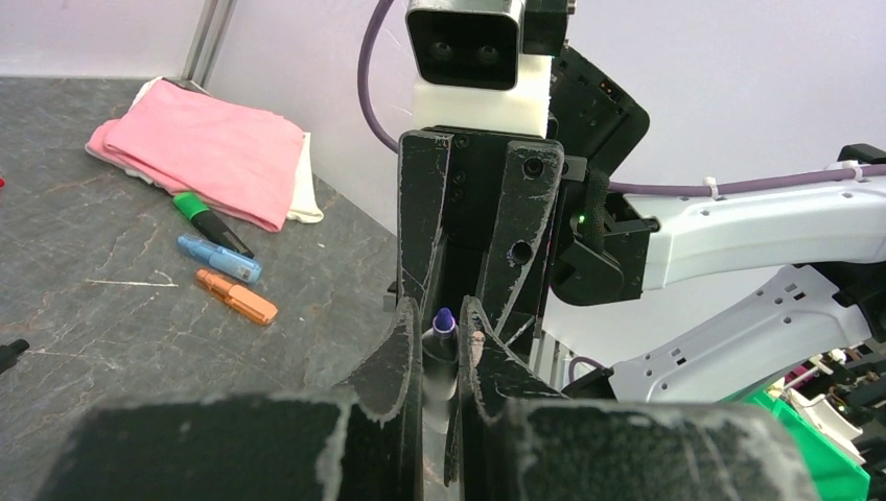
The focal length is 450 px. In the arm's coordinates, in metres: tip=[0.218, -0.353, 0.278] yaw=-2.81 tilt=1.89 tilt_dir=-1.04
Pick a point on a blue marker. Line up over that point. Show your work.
Blue marker: at (235, 265)
Going straight down, the gripper lands: below the picture
Gap right in the picture ≈ -0.107 m
Gap up in the picture ≈ 0.276 m
Picture right, in the arm's axes = (cos(yaw), sin(yaw)) = (cos(-2.81), sin(-2.81)) = (-0.946, -0.326)
Picture up, in the arm's axes = (-sin(yaw), cos(yaw)) = (0.326, -0.946)
Move = gap right · picture right + gap up · picture up = -0.107 · (-0.946, -0.326) + 0.276 · (0.326, -0.946) = (0.191, -0.226) m
Target = tip + move = (0.218, -0.353) + (0.191, -0.226) = (0.409, -0.579) m
Length of the move = √(0.191² + (-0.226)²) = 0.296 m
Lined up before moving (within 0.02 m)? 0.296 ≥ 0.02, so no
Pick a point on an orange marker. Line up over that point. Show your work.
Orange marker: at (232, 292)
Going straight down, the gripper lands: below the picture
Gap right in the picture ≈ -0.096 m
Gap up in the picture ≈ 0.244 m
Picture right, in the arm's axes = (cos(yaw), sin(yaw)) = (cos(-2.81), sin(-2.81)) = (-0.946, -0.326)
Picture up, in the arm's axes = (-sin(yaw), cos(yaw)) = (0.326, -0.946)
Move = gap right · picture right + gap up · picture up = -0.096 · (-0.946, -0.326) + 0.244 · (0.326, -0.946) = (0.170, -0.200) m
Target = tip + move = (0.218, -0.353) + (0.170, -0.200) = (0.388, -0.553) m
Length of the move = √(0.170² + (-0.200)²) = 0.262 m
Lined up before moving (within 0.02 m)? 0.262 ≥ 0.02, so no
